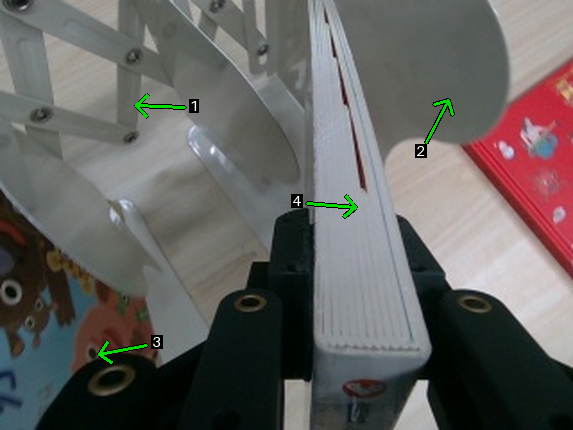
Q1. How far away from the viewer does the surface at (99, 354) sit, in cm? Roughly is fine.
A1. 19 centimetres

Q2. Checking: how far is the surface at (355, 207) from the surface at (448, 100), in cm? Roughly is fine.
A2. 10 centimetres

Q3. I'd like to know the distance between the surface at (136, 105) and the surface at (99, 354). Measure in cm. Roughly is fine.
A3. 13 centimetres

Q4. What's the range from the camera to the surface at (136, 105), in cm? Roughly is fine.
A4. 22 centimetres

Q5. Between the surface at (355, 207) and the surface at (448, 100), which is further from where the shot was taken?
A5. the surface at (448, 100)

